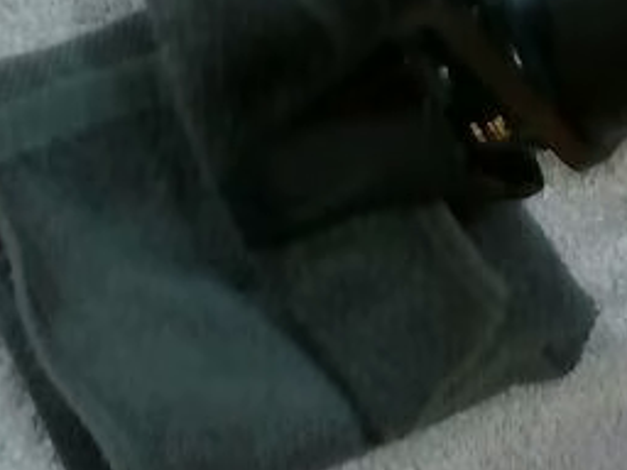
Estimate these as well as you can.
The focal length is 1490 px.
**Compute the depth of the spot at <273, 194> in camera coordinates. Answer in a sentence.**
The spot at <273, 194> sits about 0.375 m away.

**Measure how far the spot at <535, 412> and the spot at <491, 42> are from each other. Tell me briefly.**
approx 0.170 m

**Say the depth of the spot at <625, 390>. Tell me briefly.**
Roughly 0.458 m from the viewpoint.

